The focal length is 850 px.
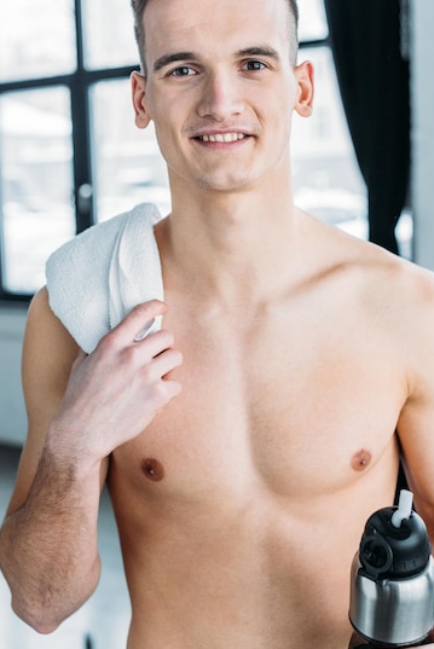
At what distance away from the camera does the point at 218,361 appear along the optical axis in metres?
1.21

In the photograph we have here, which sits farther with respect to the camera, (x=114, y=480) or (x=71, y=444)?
(x=114, y=480)

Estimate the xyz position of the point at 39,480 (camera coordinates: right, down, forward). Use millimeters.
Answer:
(-224, 197, 1084)

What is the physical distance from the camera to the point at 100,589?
3.20 metres

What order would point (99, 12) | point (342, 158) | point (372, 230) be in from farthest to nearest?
1. point (99, 12)
2. point (342, 158)
3. point (372, 230)

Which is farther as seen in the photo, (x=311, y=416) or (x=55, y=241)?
(x=55, y=241)

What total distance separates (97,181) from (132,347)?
3.52 m

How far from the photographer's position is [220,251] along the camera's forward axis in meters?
1.21

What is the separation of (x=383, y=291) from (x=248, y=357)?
214 mm

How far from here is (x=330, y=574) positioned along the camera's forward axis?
3.98 ft

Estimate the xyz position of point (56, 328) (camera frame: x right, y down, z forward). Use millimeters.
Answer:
(-233, 5, 1240)

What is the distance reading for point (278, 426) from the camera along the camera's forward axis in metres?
1.20

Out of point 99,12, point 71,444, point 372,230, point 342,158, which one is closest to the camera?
point 71,444

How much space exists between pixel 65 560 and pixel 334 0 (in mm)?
2274

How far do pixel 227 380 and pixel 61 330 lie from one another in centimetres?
25

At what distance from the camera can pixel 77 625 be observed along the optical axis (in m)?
2.90

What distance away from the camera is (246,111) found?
1.06m

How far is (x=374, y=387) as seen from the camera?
46.4 inches

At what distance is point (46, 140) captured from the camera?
468 cm

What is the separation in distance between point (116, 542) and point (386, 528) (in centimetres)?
284

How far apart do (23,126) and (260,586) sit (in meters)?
4.07

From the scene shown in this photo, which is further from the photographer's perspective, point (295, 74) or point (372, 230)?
point (372, 230)

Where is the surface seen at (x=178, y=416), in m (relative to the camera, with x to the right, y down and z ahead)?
(-0.05, 0.13, 1.20)
